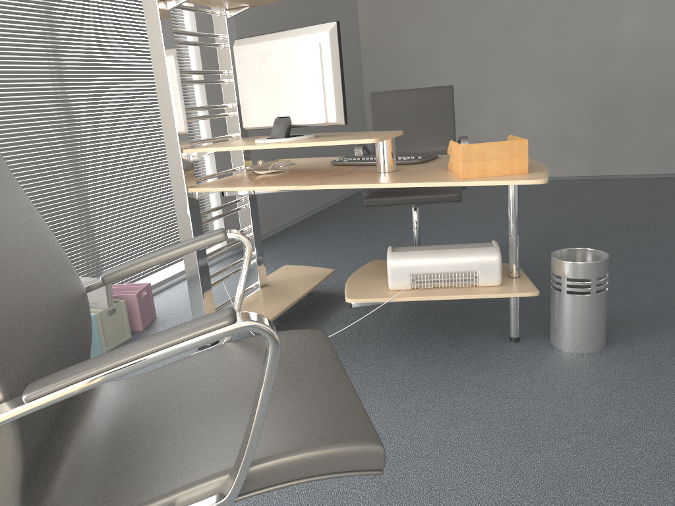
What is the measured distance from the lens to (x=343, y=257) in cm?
390

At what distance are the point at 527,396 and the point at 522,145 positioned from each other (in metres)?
0.85

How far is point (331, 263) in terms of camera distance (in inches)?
150

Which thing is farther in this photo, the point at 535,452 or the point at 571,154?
the point at 571,154

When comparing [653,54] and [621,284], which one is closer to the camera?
[621,284]

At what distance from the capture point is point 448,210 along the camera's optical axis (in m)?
5.09

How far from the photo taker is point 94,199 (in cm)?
315

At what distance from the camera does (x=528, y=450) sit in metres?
1.70

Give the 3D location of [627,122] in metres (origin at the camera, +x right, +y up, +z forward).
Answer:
(2.85, 1.28, 5.76)

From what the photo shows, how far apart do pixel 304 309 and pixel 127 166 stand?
4.44 feet

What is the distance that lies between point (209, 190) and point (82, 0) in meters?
1.51

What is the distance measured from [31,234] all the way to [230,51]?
6.05 feet

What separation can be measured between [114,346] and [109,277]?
167cm

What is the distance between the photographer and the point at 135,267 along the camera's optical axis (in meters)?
1.22

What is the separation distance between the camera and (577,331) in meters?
2.25

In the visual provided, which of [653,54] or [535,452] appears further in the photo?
[653,54]

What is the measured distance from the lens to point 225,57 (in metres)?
2.69

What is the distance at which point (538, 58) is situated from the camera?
5.91m

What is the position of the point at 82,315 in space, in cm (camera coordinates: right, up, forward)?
(-49, -12, 113)

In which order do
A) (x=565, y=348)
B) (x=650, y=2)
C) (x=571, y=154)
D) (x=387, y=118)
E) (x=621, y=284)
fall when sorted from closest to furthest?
(x=565, y=348), (x=621, y=284), (x=387, y=118), (x=650, y=2), (x=571, y=154)

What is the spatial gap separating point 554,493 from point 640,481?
9.2 inches

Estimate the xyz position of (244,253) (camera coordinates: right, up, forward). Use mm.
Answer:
(-202, -2, 1277)

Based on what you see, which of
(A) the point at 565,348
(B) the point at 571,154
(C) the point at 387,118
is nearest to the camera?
(A) the point at 565,348
